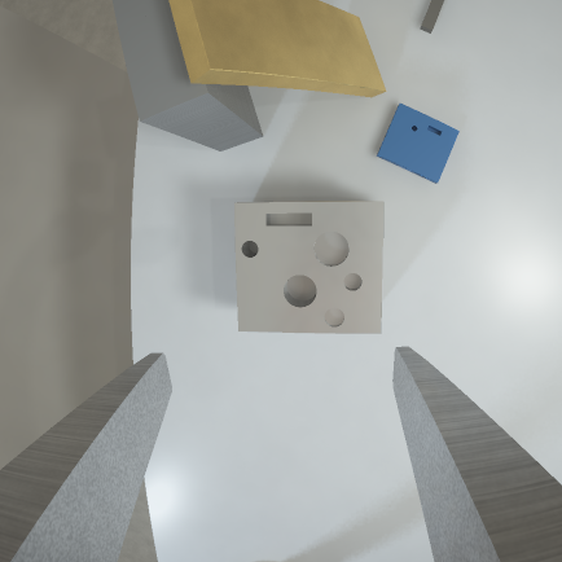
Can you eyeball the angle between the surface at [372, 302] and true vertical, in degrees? 90
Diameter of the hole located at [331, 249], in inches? 1
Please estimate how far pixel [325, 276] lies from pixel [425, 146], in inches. 7
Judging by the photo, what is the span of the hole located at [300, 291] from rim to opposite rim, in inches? 1
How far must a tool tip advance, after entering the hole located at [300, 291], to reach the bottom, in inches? 1
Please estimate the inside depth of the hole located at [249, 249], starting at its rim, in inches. 1
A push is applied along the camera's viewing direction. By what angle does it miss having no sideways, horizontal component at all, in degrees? 14
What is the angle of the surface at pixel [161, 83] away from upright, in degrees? 90
